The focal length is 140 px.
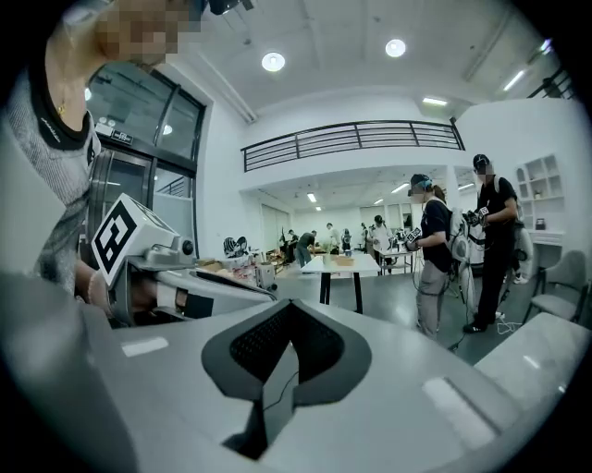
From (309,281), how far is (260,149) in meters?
3.562

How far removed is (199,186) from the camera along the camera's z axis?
2.465 m

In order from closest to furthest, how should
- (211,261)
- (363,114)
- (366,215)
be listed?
(211,261)
(363,114)
(366,215)

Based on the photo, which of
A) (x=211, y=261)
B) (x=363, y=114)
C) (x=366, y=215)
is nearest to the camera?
(x=211, y=261)

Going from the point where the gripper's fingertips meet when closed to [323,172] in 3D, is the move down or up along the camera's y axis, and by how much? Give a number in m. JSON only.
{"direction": "up", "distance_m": 1.377}

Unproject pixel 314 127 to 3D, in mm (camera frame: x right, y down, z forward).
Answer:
(503, -2624, 2979)

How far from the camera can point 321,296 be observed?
1.308 m

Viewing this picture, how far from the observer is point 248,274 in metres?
2.178

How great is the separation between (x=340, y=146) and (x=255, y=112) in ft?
9.380

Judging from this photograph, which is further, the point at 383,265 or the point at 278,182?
the point at 278,182

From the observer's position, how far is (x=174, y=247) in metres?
0.137

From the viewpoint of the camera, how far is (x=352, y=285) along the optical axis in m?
2.452

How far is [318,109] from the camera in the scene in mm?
2934

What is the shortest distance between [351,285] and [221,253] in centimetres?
276.2

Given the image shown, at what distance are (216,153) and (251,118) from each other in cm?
182.1

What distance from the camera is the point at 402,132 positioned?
7.853 ft

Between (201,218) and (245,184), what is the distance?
60.27 inches

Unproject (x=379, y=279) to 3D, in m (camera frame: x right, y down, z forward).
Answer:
(1.715, 0.940, 2.465)

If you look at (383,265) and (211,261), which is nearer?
(211,261)

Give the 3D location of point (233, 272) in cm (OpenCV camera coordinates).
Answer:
(-106.2, 70.0, 231.3)

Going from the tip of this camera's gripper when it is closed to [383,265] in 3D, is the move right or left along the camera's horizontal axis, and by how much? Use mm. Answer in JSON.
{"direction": "right", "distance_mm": 2033}

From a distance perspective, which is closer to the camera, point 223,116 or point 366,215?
point 223,116

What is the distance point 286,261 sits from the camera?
5701 mm

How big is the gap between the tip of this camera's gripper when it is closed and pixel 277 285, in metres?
2.993

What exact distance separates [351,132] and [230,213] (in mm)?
3477

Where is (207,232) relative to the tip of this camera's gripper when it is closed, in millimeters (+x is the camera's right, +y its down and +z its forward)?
(-1723, -56, 2454)

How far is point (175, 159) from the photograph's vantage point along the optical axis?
6.697 ft
